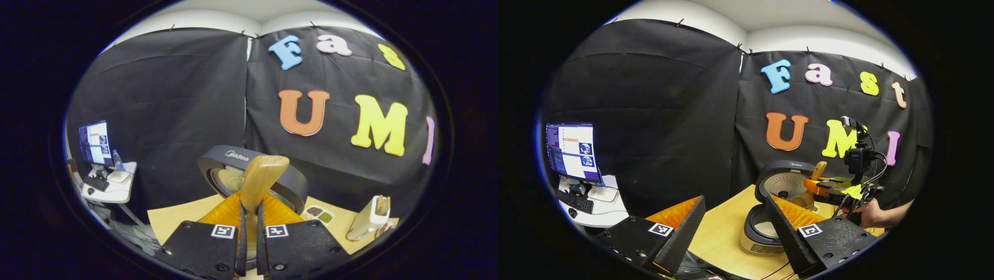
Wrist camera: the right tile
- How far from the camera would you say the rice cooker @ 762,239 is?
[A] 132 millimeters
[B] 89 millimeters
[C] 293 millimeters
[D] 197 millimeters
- [C] 293 millimeters
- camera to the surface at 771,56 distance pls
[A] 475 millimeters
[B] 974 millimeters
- [B] 974 millimeters
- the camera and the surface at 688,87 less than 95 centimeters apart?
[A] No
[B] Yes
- [B] Yes
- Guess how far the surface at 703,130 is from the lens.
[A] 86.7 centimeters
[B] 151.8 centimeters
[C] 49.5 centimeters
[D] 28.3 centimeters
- [A] 86.7 centimeters
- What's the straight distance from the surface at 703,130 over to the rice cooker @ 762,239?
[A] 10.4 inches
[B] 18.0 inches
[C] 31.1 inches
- [C] 31.1 inches
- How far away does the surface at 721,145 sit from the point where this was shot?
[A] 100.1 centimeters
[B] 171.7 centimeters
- [A] 100.1 centimeters
